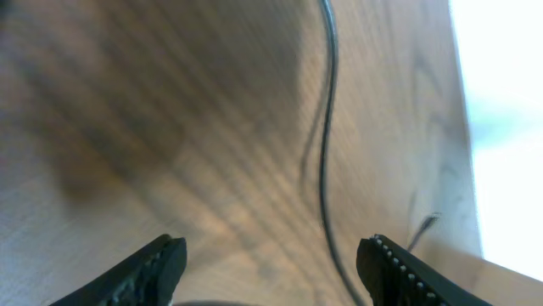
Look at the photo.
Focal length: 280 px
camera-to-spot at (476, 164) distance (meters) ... 0.512
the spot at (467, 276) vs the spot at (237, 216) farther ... spot at (467, 276)
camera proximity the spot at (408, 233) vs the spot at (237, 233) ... spot at (237, 233)
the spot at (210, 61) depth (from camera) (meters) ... 0.134
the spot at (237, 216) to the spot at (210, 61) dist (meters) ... 0.088
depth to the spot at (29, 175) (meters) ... 0.097
